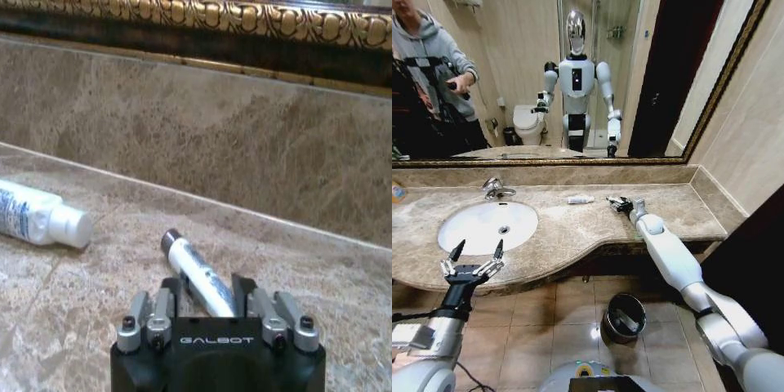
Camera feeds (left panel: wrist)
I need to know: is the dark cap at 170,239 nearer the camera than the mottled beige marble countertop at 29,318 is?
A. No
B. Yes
A
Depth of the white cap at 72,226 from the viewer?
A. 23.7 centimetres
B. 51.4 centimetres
A
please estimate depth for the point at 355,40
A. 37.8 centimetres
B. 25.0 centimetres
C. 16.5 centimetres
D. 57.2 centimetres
B
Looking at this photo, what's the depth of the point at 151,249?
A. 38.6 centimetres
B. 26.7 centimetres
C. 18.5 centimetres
B
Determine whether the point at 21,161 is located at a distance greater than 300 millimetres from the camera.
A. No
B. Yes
B
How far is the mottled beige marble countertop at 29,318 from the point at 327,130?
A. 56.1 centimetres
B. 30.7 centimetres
B
